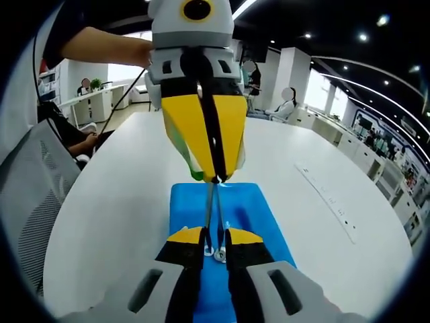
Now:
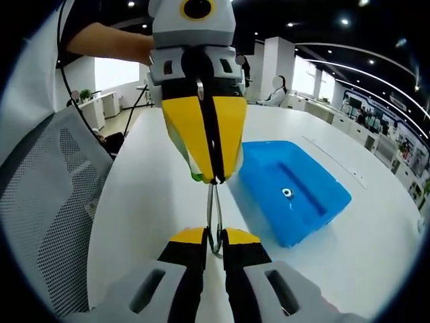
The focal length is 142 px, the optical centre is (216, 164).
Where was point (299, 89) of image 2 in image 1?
[310, 104]
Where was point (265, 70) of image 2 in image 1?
[278, 81]
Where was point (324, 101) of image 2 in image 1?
[335, 118]
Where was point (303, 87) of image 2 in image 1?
[315, 101]
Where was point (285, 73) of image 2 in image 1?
[298, 86]
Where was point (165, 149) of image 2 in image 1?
[122, 166]
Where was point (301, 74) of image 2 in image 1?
[314, 88]
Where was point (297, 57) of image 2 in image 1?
[312, 70]
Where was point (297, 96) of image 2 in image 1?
[307, 110]
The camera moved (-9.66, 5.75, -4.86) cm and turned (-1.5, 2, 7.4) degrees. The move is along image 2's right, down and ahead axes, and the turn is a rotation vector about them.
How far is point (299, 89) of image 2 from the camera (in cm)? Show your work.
Same point in image 1: (310, 104)
Lens distortion: too large to triangulate
Depth ≈ 396.7 cm
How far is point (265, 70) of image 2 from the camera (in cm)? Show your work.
Same point in image 1: (278, 81)
Lens distortion: too large to triangulate
Depth ≈ 340.2 cm
